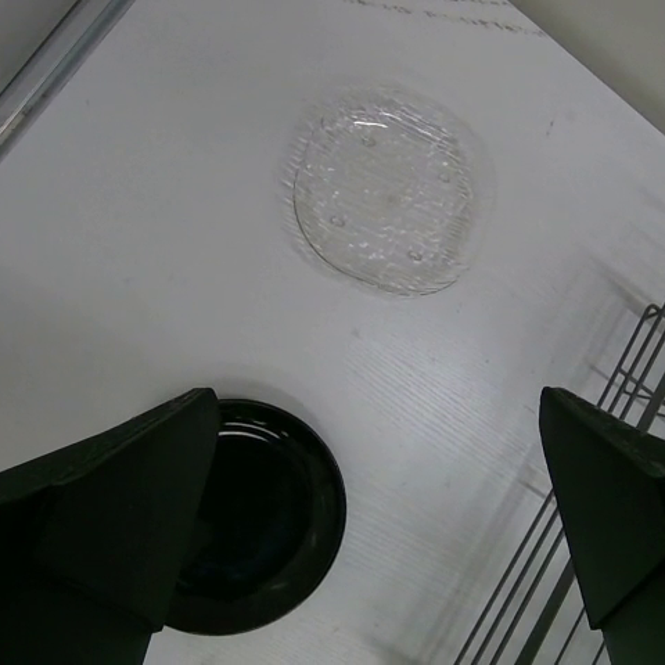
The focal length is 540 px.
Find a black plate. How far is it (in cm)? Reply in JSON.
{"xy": [268, 536], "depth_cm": 36.1}
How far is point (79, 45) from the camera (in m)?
0.357
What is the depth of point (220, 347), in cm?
36.7
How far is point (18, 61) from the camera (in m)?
0.357
